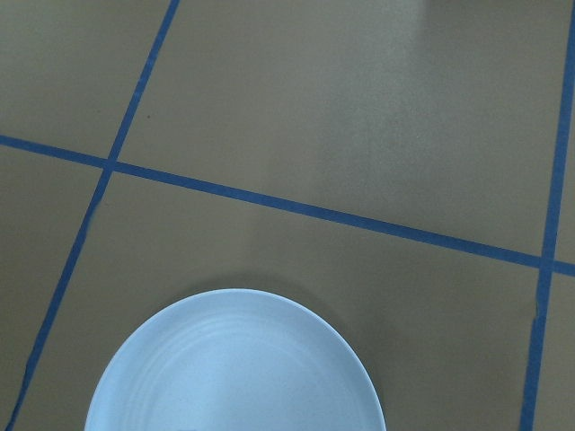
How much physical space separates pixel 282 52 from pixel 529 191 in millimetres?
264

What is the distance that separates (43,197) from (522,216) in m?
0.439

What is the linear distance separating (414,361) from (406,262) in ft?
0.262

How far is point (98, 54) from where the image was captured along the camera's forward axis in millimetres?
436

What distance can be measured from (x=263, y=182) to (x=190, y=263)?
0.098m

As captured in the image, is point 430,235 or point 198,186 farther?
point 198,186

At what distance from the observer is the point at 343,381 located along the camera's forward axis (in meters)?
0.324

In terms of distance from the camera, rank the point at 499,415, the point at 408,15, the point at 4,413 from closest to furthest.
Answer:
the point at 499,415 < the point at 4,413 < the point at 408,15

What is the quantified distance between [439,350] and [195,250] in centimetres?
22.3

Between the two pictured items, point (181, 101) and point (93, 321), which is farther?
point (181, 101)

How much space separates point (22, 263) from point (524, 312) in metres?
0.442

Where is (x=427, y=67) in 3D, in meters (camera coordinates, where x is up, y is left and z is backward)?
(0.140, -0.133, -0.397)

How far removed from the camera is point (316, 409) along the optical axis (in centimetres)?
32.9

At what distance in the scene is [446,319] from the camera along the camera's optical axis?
34.0cm

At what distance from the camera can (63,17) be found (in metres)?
0.453

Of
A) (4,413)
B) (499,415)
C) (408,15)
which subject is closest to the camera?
(499,415)

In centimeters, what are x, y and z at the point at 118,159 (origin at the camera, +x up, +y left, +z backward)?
(5.3, 16.6, -40.4)

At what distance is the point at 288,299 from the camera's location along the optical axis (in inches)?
14.06

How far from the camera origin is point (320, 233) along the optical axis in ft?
1.206

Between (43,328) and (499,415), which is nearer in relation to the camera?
(499,415)

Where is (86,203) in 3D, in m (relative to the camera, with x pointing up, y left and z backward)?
(0.010, 0.192, -0.395)

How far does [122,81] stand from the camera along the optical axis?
425 mm

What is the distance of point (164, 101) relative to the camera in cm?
41.5
